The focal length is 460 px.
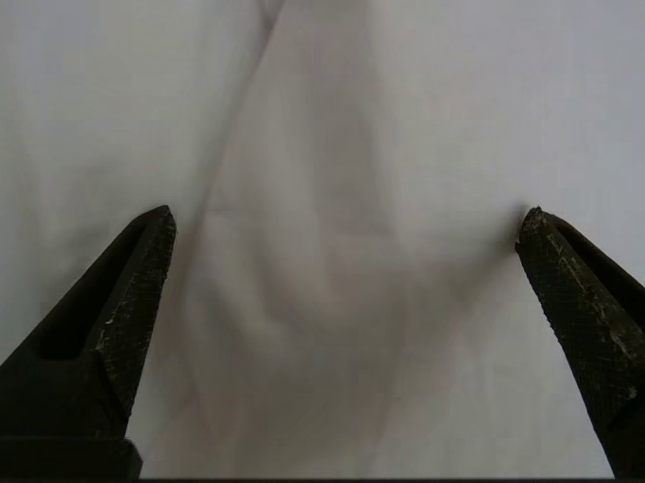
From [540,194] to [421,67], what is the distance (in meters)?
0.069

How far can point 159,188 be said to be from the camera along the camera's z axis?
5.15 inches

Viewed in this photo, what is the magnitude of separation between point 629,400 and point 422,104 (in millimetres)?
98

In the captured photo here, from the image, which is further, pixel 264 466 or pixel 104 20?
pixel 264 466

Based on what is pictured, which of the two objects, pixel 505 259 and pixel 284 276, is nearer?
pixel 284 276

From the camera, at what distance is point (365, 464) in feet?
0.525

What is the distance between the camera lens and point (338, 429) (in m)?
0.153

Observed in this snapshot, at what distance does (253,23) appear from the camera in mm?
138

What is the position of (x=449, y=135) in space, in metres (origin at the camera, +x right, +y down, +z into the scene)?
(0.041, -0.035, 0.150)

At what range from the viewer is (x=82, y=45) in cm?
12.1

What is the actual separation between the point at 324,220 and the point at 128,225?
0.172ft

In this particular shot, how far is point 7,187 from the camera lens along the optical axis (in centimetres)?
11.2

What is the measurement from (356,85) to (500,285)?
8.9 cm

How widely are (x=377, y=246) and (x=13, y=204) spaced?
3.88 inches

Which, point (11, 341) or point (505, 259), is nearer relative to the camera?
point (11, 341)

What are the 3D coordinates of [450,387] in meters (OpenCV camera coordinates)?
(0.047, 0.054, 0.168)

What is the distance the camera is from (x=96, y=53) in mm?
122

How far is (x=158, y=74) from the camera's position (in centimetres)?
13.1

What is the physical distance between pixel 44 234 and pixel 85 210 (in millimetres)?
12

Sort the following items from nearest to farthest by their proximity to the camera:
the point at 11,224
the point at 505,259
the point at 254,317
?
the point at 11,224
the point at 254,317
the point at 505,259

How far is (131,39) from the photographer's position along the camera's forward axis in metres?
0.128

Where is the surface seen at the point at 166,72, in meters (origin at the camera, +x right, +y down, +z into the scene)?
(-0.045, -0.049, 0.132)

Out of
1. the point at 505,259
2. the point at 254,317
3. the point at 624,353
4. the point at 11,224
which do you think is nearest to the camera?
the point at 624,353
